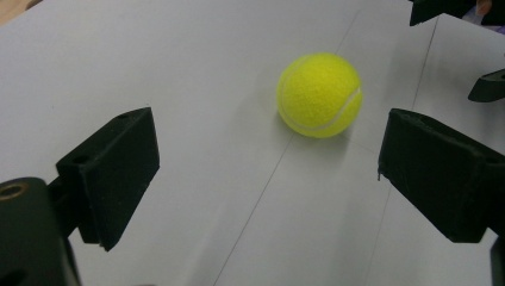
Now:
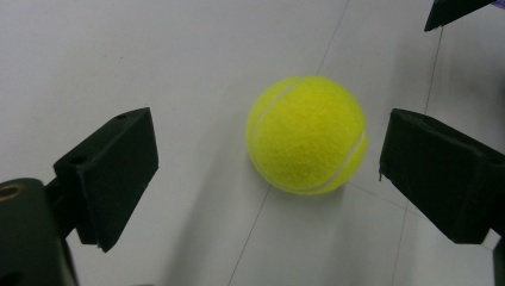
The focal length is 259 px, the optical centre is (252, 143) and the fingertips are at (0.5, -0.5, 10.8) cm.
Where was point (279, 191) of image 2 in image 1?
[299, 136]
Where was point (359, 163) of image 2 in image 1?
[357, 109]
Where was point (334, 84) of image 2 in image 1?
[338, 58]
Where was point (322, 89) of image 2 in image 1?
[330, 58]
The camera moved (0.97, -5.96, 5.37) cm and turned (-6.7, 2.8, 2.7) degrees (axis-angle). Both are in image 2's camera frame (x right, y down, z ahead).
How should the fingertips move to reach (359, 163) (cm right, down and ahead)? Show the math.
Same point in image 1: (357, 109)
Lens distortion: small
Without the rotation = (357, 109) rotated by (6.7, -2.8, -2.7) degrees = (342, 74)
Disparity in y = 74 - 163 = -89 px
Pixels from centre = 74 - 143 = -69 px
Depth = (focal length * move down - pixels from centre * move ahead) / disparity = (259 * (-5.96) - (-69) * 5.37) / (-89) = (-1543.64 - (-370.53)) / (-89) = -1173.11 / (-89) = 13.2 cm
Right of the camera = (x - centre x) * depth / focal length = (359 - 252) * 13.2 / 259 = 5.5 cm
Down from the camera = (y - centre y) * depth / focal length = (163 - 143) * 13.2 / 259 = 1.0 cm
From the fingertips = (right, down, depth) - fingertips = (5.5, 1.0, 13.2) - (0.5, -0.5, 10.8) = (5.0, 1.5, 2.4) cm
Between the fingers? no
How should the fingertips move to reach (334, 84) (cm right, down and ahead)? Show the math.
Same point in image 1: (338, 58)
Lens distortion: small
Without the rotation = (338, 58) rotated by (6.7, -2.8, -2.7) degrees = (323, 21)
Disparity in y = 21 - 84 = -63 px
Pixels from centre = 21 - 143 = -122 px
Depth = (focal length * move down - pixels from centre * move ahead) / disparity = (259 * (-5.96) - (-122) * 5.37) / (-63) = (-1543.64 - (-655.14)) / (-63) = -888.5 / (-63) = 14.1 cm
Right of the camera = (x - centre x) * depth / focal length = (334 - 252) * 14.1 / 259 = 4.5 cm
Down from the camera = (y - centre y) * depth / focal length = (84 - 143) * 14.1 / 259 = -3.2 cm
From the fingertips = (right, down, depth) - fingertips = (4.5, -3.2, 14.1) - (0.5, -0.5, 10.8) = (4.0, -2.7, 3.3) cm
Between the fingers? no
